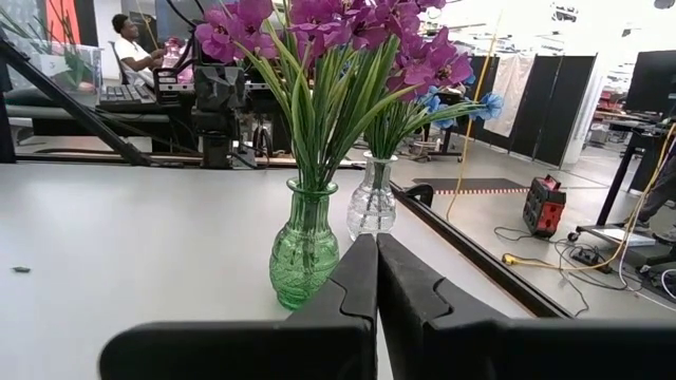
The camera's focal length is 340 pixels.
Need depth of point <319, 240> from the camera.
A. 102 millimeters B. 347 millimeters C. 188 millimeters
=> B.
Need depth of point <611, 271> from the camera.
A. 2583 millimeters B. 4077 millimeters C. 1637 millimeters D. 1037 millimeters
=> A.
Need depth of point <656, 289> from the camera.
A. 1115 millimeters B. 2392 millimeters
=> B.
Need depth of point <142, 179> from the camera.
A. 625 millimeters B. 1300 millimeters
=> A.
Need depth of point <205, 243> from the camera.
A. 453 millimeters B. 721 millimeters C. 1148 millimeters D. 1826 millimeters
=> A.
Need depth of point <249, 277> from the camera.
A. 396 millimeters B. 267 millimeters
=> A.
